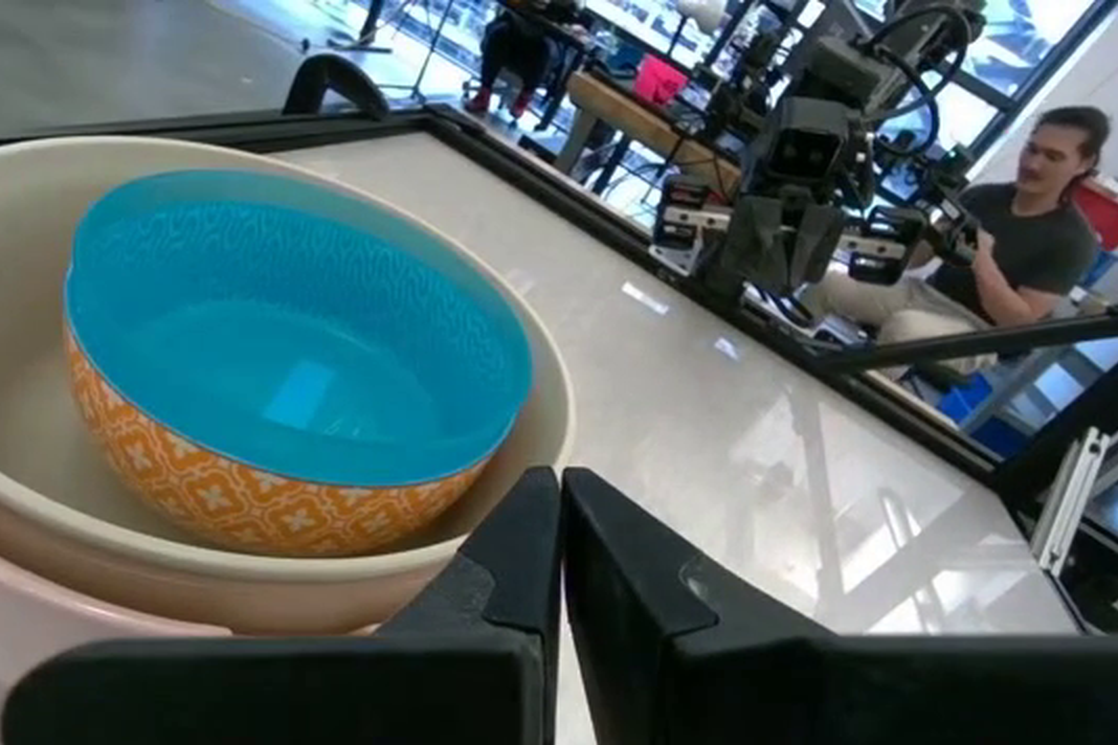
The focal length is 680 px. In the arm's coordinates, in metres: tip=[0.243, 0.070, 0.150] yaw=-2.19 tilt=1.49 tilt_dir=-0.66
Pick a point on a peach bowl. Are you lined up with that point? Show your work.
Peach bowl: at (9, 618)
Where the gripper would land, going straight down: below the image
Error right in the image ≈ -0.074 m
Error up in the image ≈ -0.003 m
Image right, in the arm's axes = (cos(yaw), sin(yaw)) = (cos(-2.19), sin(-2.19)) = (-0.580, -0.814)
Image up, in the arm's axes = (-sin(yaw), cos(yaw)) = (0.814, -0.580)
Move = error right × image right + error up × image up = -0.074 × (-0.580, -0.814) + (-0.003) × (0.814, -0.580) = (0.040, 0.062) m
New position = tip + move = (0.243, 0.070) + (0.040, 0.062) = (0.283, 0.132) m
Length of the move = √(0.040² + 0.062²) = 0.074 m
Lined up (within 0.02 m)? 0.074 ≥ 0.02, so no
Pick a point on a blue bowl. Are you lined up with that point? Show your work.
Blue bowl: at (292, 325)
Where the gripper would land, going straight down: below the image
Error right in the image ≈ -0.065 m
Error up in the image ≈ 0.132 m
Image right, in the arm's axes = (cos(yaw), sin(yaw)) = (cos(-2.19), sin(-2.19)) = (-0.580, -0.814)
Image up, in the arm's axes = (-sin(yaw), cos(yaw)) = (0.814, -0.580)
Move = error right × image right + error up × image up = -0.065 × (-0.580, -0.814) + 0.132 × (0.814, -0.580) = (0.145, -0.024) m
New position = tip + move = (0.243, 0.070) + (0.145, -0.024) = (0.388, 0.046) m
Length of the move = √(0.145² + (-0.024)²) = 0.147 m
Lined up (within 0.02 m)? 0.147 ≥ 0.02, so no
